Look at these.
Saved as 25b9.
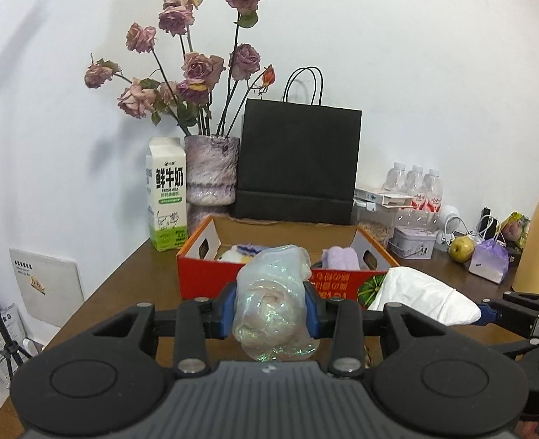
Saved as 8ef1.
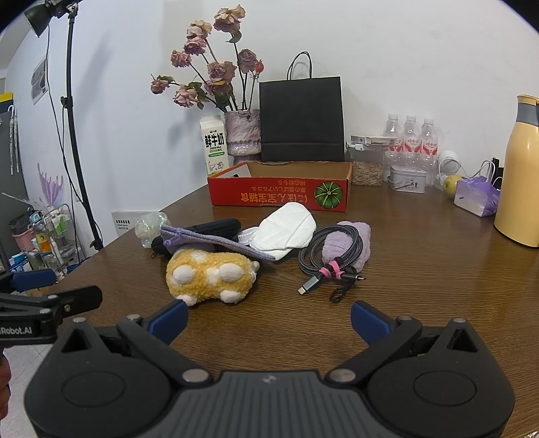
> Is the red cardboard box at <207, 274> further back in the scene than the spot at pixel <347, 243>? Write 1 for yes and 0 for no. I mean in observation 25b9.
0
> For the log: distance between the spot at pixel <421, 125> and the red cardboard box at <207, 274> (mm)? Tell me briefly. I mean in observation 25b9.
approx 685 millimeters
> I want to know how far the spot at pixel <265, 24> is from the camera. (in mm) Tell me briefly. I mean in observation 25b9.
It's about 561 millimeters away.
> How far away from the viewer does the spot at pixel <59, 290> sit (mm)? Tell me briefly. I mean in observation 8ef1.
Close to 316 millimeters.
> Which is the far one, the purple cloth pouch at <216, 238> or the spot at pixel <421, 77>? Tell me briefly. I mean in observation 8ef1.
Farther: the spot at pixel <421, 77>
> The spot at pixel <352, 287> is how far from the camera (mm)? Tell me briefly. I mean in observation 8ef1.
Approximately 292 millimeters.
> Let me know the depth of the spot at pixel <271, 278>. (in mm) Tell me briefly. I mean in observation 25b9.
Estimated at 136 millimeters.
